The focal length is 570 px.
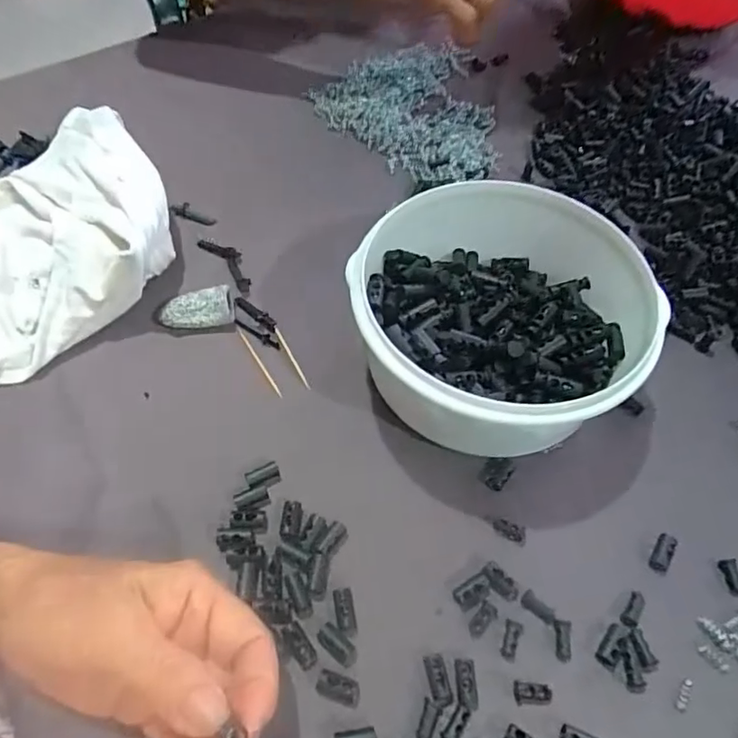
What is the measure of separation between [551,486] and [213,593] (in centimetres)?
18.7

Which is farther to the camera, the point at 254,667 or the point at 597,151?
the point at 597,151

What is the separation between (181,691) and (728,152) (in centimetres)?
48.9

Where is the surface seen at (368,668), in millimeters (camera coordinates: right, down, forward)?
(0, 141, 267)

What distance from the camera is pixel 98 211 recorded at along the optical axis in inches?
14.04

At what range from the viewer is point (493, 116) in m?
0.502

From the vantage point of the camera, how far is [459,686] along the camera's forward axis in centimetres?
26.0

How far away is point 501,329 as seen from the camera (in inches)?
12.85

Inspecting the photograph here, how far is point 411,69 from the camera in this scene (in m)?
0.526

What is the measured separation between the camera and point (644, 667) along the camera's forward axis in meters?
0.268

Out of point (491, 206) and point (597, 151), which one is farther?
point (597, 151)

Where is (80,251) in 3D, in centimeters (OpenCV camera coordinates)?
(-17.6, -7.2, 34.6)

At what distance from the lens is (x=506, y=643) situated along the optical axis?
0.892 feet

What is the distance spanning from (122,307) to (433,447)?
8.35 inches

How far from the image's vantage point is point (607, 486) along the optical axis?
32.1cm

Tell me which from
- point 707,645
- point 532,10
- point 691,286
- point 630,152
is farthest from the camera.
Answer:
point 532,10

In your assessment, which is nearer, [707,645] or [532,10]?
[707,645]

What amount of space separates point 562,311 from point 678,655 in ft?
0.605

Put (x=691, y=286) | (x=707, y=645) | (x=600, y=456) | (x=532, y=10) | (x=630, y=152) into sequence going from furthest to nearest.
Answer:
(x=532, y=10)
(x=630, y=152)
(x=691, y=286)
(x=600, y=456)
(x=707, y=645)

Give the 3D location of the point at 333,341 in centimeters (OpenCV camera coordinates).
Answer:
(-2.3, -1.8, 36.4)

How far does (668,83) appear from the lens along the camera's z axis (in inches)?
19.47

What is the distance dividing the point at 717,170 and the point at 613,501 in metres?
0.272

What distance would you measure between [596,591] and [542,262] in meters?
0.203
